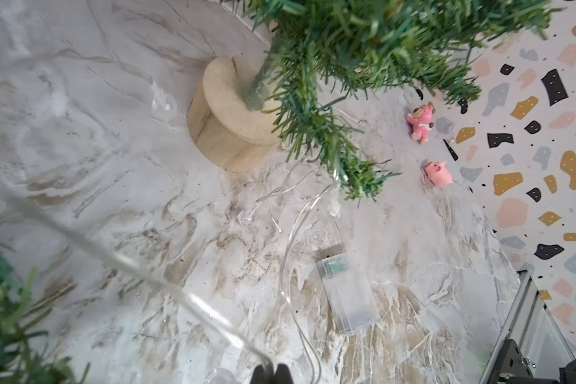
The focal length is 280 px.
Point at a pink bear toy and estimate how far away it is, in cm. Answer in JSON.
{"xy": [420, 118], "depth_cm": 51.4}
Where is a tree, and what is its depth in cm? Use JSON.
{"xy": [370, 22], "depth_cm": 12.3}
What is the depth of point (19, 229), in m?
0.185
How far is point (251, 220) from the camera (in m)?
0.281
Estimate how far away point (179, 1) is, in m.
0.324
